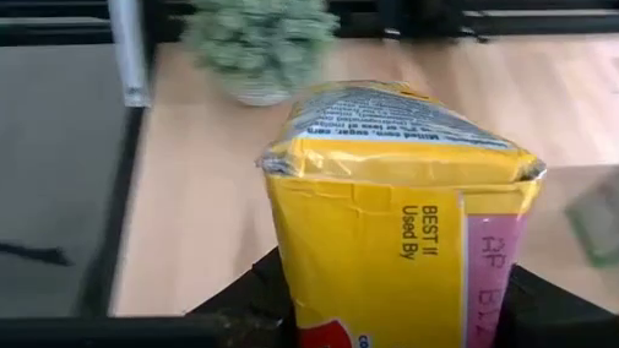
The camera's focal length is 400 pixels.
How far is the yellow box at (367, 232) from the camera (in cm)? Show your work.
True size ≈ 3.7 cm
Opposite edges: (276, 232), (519, 232)
Size in the image = 519 - 276 = 243 px
Distance = focal length * true size / size in the image = 400 * 3.7 / 243 = 6.1 cm
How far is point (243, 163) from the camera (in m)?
0.43
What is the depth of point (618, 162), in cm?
46.7
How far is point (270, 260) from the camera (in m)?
0.08
